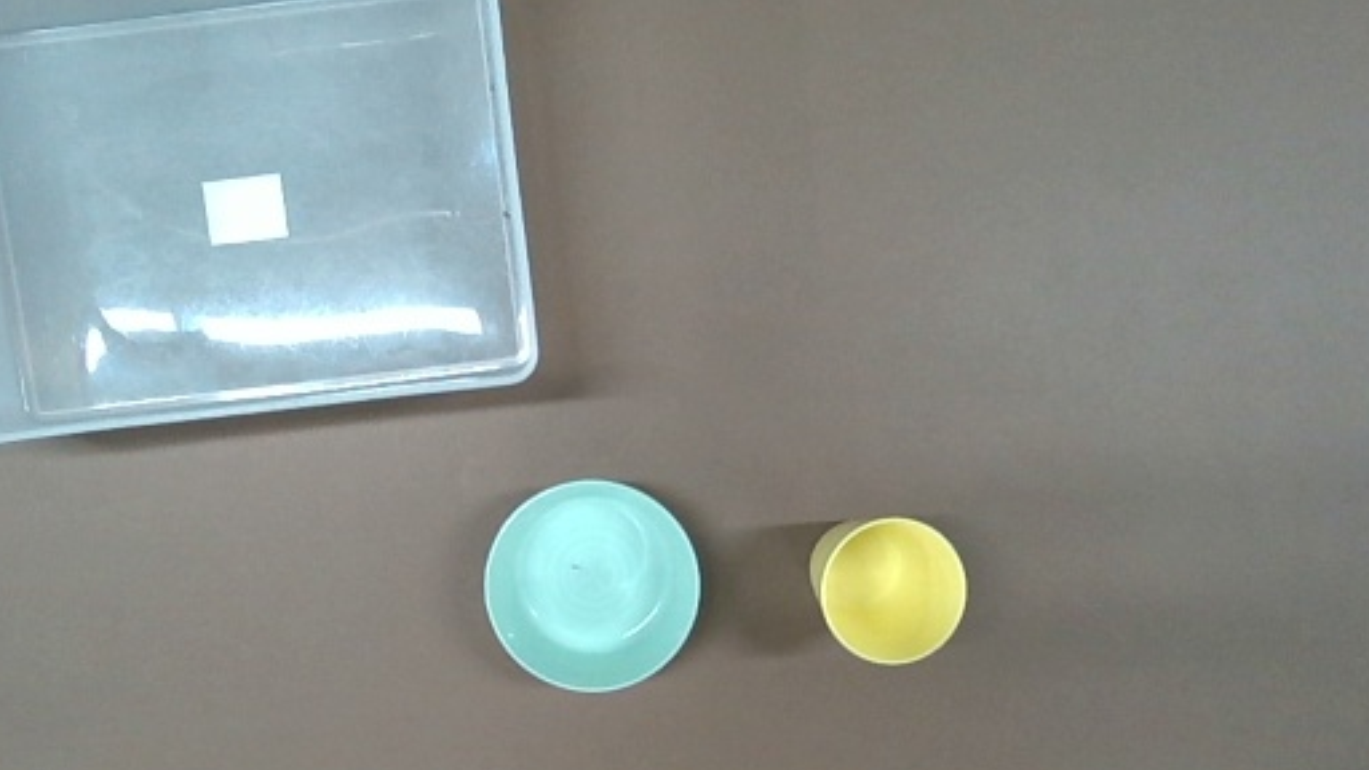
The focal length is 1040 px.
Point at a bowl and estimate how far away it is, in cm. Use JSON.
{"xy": [589, 586], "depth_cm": 61.7}
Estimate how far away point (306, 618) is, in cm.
62.0
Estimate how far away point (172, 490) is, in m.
0.610
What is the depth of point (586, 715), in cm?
62.8
